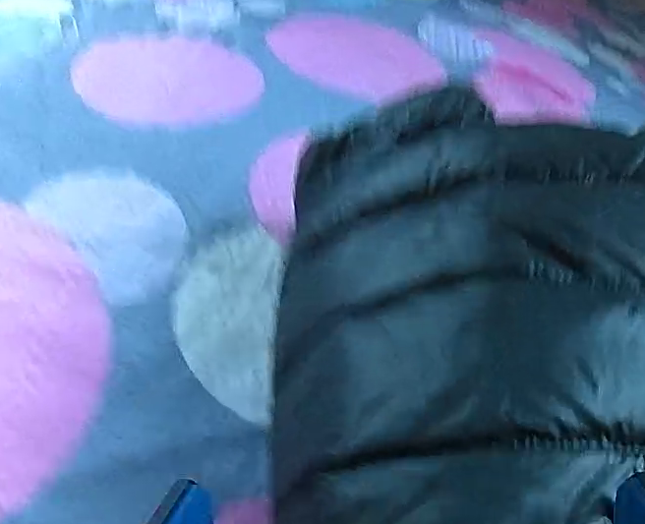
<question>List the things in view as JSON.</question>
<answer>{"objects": ["dark puffer garment", "polka-dot fabric", "blue gripper tips"]}</answer>
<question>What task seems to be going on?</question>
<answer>Handling or folding a garment</answer>
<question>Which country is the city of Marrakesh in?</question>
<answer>Marrakesh is in Morocco.</answer>
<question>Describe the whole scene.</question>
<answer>A shiny, dark quilted garment lies on a blue-grey fabric covered in large pink, white and greyish dots. Parts of a blue gripper show at the bottom edge. The picture is slightly blurry.</answer>
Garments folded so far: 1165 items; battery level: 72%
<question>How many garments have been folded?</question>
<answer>So far, 1165 items have been folded.</answer>
<question>quick q: the surface at (579,458) under 300 mm from the cam? (yes/no)</question>
<answer>Yes.</answer>
<question>How far back from the lens is the black puffer jacket at (536,378)?</question>
<answer>132 mm.</answer>
